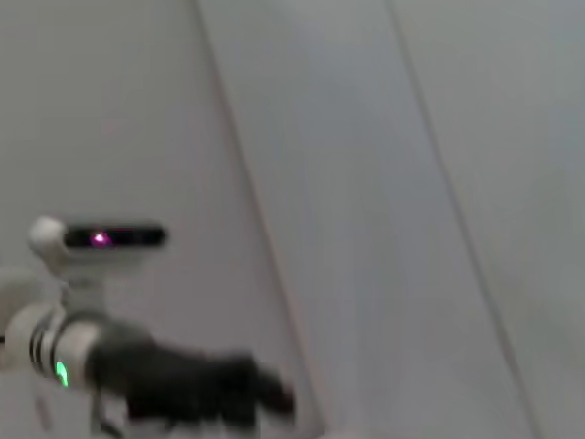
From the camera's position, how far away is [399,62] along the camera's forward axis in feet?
2.17

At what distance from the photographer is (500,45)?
0.56m

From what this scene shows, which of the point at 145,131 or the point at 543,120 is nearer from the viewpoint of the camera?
the point at 543,120

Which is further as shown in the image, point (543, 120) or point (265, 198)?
point (265, 198)

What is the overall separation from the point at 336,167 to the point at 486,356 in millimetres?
296

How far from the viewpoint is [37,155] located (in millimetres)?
774

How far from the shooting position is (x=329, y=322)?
0.87m

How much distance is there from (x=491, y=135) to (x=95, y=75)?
1.726ft

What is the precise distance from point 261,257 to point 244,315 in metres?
0.09

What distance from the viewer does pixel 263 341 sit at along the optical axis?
909 millimetres

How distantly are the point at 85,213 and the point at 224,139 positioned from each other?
0.755 feet

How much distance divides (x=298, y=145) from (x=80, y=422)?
18.03 inches

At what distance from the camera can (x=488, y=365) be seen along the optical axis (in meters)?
0.66

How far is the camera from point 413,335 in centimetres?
74.4

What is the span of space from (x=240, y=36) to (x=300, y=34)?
13.4 centimetres

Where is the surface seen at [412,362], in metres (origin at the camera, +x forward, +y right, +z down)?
(0.751, 0.149, 0.177)

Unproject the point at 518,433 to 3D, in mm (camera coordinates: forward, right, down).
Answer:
(649, 241, 228)

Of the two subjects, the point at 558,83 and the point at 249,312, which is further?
the point at 249,312

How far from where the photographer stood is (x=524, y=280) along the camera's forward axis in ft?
1.90

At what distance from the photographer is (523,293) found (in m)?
0.58

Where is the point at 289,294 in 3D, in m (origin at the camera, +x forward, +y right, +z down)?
(0.930, -0.005, 0.116)
